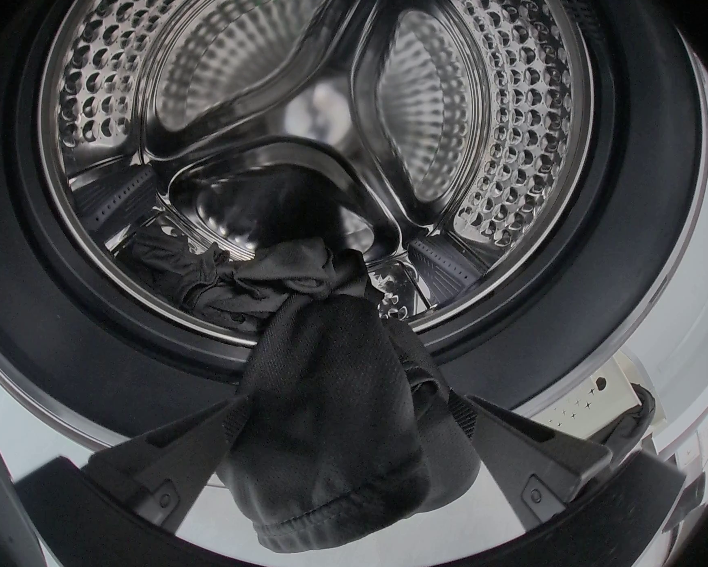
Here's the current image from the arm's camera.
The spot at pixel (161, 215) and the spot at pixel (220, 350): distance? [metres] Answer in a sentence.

The 3D distance between the spot at pixel (161, 215) and the spot at pixel (220, 350) comes to 0.261 m.

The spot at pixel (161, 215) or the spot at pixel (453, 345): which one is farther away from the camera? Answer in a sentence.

Out of the spot at pixel (161, 215) and the spot at pixel (453, 345), the one further from the camera is the spot at pixel (161, 215).

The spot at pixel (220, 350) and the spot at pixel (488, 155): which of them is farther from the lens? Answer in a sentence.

Ranking the spot at pixel (220, 350) and the spot at pixel (488, 155) by depth, the farther comes out as the spot at pixel (488, 155).

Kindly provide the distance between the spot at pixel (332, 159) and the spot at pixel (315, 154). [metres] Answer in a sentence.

The distance from the spot at pixel (332, 159) to the spot at pixel (315, 154) is 0.023 m.

